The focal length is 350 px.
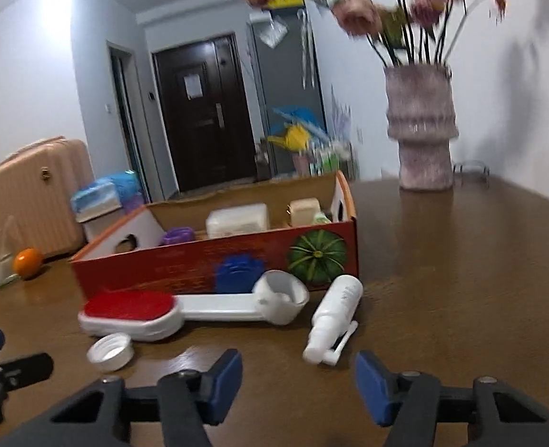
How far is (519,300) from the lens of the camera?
0.833 feet

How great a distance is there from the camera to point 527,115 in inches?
20.02

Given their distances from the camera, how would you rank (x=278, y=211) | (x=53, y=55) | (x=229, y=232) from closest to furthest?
1. (x=229, y=232)
2. (x=278, y=211)
3. (x=53, y=55)

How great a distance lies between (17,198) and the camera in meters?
0.590

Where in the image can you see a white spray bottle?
(334, 316)

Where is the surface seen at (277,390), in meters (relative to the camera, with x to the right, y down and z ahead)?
(0.001, 0.113, 0.221)

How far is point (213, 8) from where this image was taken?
4110mm

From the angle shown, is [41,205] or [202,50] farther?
[202,50]

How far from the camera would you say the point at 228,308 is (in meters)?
0.299

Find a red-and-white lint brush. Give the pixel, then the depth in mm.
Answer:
(131,312), 312 mm

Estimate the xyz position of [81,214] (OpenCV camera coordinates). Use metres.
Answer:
(-0.371, -0.028, 0.608)

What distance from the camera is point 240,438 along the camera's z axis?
0.187m

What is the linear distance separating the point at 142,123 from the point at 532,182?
13.898ft

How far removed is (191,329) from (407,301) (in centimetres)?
19.9

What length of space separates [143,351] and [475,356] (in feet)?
0.911

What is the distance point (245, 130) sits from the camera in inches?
184.29

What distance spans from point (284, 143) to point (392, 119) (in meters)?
2.277

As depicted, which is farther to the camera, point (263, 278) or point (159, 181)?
point (159, 181)

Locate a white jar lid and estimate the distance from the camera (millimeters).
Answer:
[110,352], 274 millimeters

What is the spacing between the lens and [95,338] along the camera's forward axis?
0.327m

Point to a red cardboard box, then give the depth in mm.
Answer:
(184, 270), 344 mm
